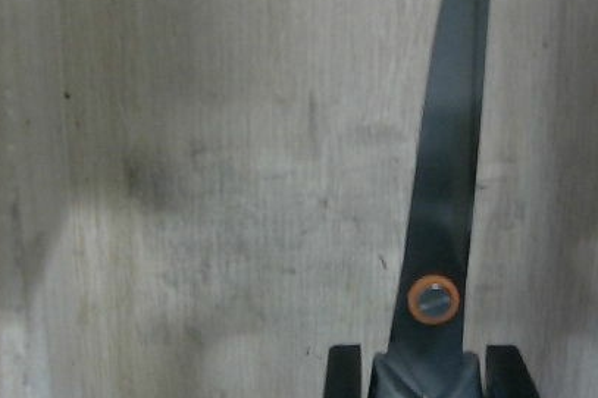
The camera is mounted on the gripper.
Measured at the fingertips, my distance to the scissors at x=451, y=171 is 5.7 centimeters.
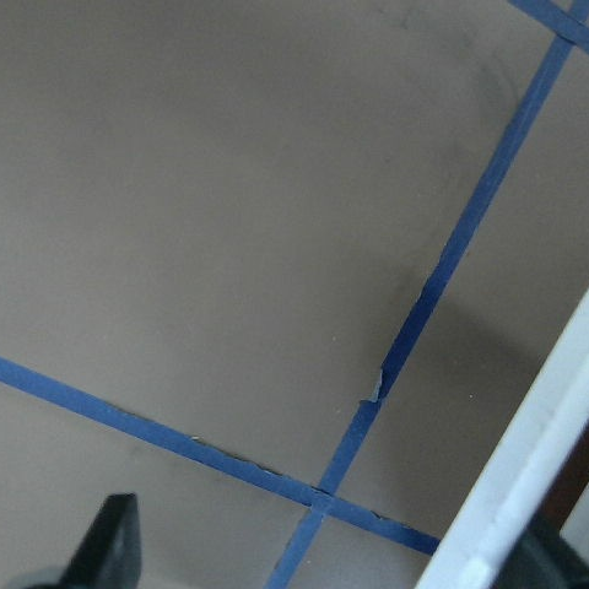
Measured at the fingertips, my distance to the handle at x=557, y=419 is 7.3 centimeters.
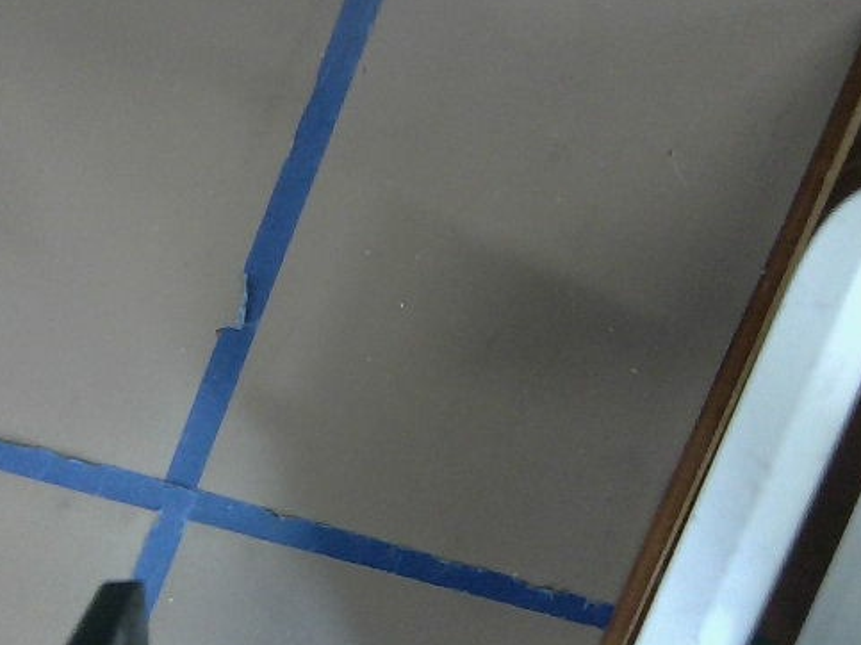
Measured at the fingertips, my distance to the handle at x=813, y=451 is 7.9 centimeters.
